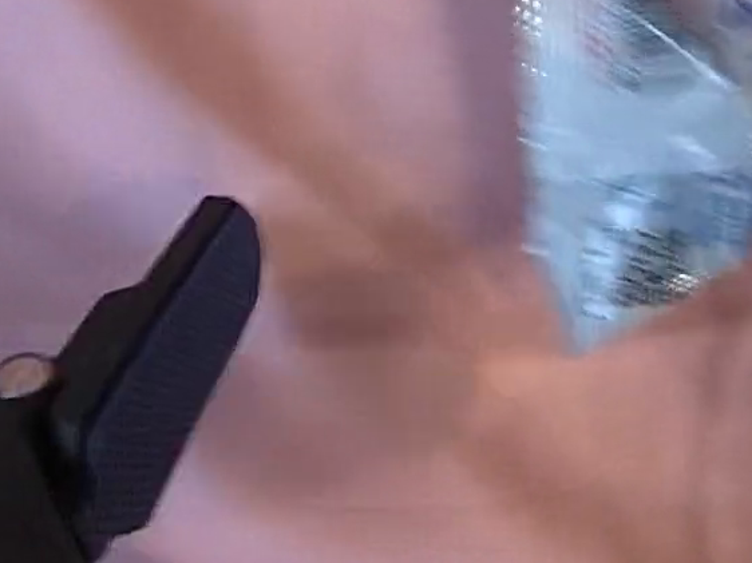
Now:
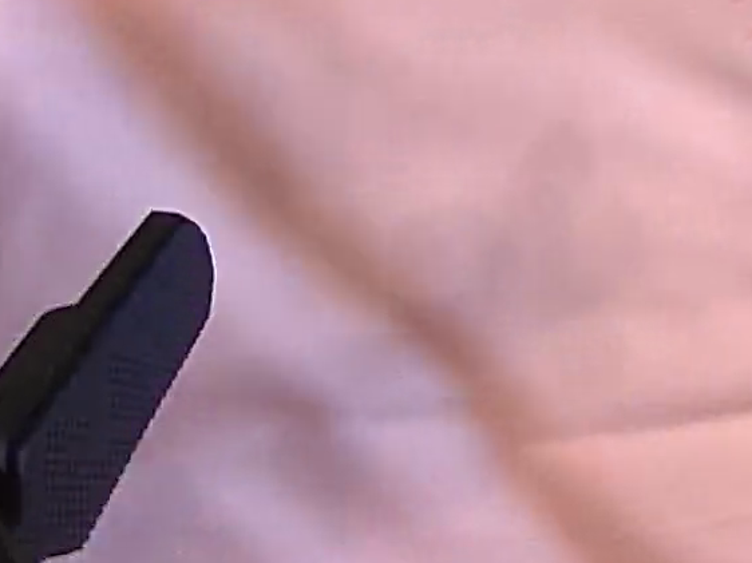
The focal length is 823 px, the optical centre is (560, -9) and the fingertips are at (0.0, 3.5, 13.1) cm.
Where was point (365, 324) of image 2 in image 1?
[293, 203]
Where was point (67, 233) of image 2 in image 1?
out of view
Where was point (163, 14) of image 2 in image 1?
out of view
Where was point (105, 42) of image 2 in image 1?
out of view
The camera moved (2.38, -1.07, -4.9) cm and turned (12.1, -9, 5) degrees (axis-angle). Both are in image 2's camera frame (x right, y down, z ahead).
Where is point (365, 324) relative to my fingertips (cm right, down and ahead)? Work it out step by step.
Match in image 1: (293, 203)
Lens distortion: too large to triangulate
Estimated depth ≈ 16.9 cm
Right of the camera ≈ -4.3 cm
Down from the camera ≈ 7.4 cm
Offset = (right, down, depth) − fingertips = (-4.3, 7.4, 16.9) − (0.0, 3.5, 13.1) = (-4.3, 3.9, 3.8) cm
Is that point where the fingertips would close? no
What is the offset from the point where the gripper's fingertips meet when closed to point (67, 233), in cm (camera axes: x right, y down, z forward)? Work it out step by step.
Match in image 1: out of view, so can't triangulate
Estimated depth ≈ 15.8 cm
Right of the camera ≈ -11.3 cm
Down from the camera ≈ 5.6 cm
Offset = (right, down, depth) − fingertips = (-11.3, 5.6, 15.8) − (0.0, 3.5, 13.1) = (-11.3, 2.1, 2.7) cm
Is that point where the fingertips would close? no
